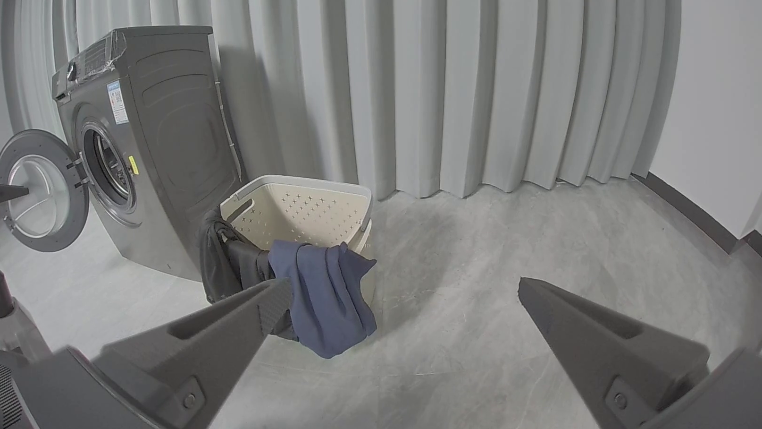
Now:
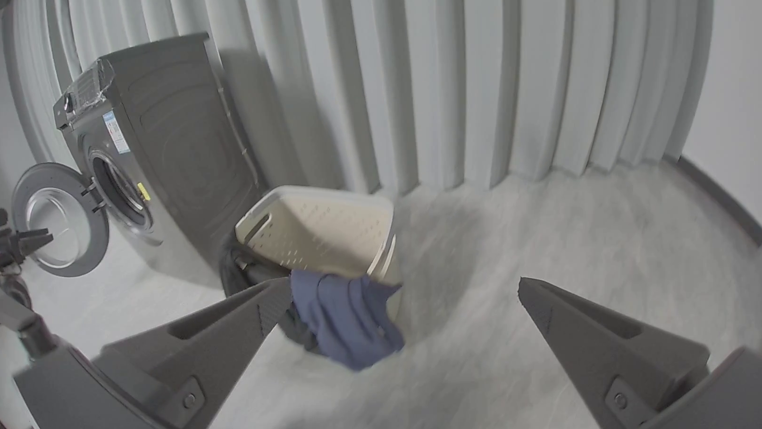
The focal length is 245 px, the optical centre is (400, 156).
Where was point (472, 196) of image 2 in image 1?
[446, 204]
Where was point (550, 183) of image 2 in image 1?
[521, 195]
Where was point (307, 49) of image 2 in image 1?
[301, 54]
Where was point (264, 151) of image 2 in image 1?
[250, 148]
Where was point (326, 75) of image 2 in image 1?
[317, 80]
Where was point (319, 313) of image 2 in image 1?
[295, 282]
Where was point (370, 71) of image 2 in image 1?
[358, 79]
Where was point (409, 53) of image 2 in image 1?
[394, 66]
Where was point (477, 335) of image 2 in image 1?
[448, 328]
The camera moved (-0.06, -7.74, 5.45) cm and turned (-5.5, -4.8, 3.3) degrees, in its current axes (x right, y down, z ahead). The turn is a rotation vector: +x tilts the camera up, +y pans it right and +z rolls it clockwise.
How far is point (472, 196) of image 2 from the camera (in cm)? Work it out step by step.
Same point in image 1: (446, 204)
Lens distortion: small
Corrected for the turn = (446, 204) rotated by (5.5, 4.8, -3.3) degrees = (469, 177)
Parallax in y = 177 - 196 = -19 px
Pixels from centre = 177 - 156 = 21 px
Depth = (focal length × move down - pixels from centre × move ahead) / parallax = (245 × (-7.74) - 21 × 5.45) / (-19) = (-1896.3 - 114.45) / (-19) = -2010.75 / (-19) = 105.8 cm
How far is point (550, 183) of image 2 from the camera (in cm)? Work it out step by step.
Same point in image 1: (521, 195)
Lens distortion: too large to triangulate
Estimated depth ≈ 106.1 cm
